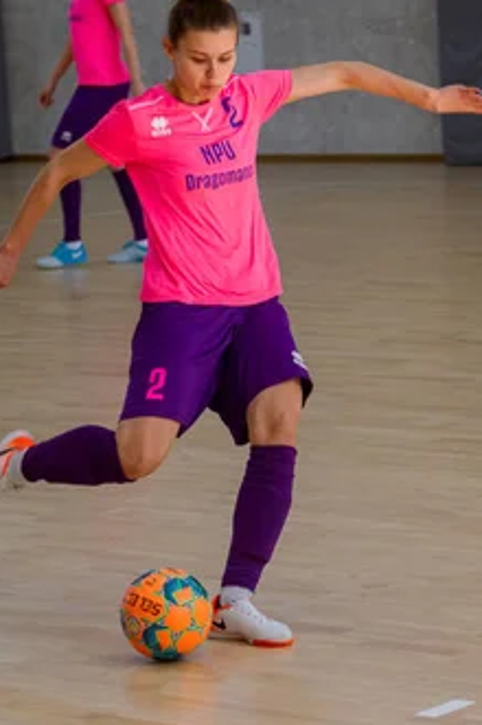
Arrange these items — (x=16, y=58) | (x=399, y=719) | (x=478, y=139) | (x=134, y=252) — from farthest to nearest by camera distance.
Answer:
(x=16, y=58) > (x=478, y=139) > (x=134, y=252) > (x=399, y=719)

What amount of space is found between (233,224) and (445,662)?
3.76ft

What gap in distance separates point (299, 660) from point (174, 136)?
119 centimetres

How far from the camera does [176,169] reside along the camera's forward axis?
7.96 meters

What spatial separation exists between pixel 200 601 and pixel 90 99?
12.0 metres

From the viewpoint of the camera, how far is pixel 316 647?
313 inches

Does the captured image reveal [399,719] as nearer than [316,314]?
Yes

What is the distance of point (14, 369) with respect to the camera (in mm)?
14481

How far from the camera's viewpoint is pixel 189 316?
798 centimetres

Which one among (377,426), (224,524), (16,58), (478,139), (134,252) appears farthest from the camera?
(16,58)

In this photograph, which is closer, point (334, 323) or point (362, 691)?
point (362, 691)

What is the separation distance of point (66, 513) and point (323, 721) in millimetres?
3392

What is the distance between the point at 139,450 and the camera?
8032mm

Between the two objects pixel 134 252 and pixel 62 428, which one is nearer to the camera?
pixel 62 428

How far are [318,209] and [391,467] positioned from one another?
507 inches

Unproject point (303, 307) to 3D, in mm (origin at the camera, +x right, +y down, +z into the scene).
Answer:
(290, -255, 16543)

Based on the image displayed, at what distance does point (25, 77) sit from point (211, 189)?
25027 mm

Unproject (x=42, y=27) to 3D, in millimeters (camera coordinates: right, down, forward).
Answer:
(-1808, -3057, 32462)

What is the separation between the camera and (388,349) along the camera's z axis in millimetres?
14459

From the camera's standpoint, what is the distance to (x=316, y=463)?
1115 cm

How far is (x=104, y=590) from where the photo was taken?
352 inches

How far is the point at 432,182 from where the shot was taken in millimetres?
26067

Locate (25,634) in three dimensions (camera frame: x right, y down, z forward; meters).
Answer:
(-0.50, 0.64, 8.32)
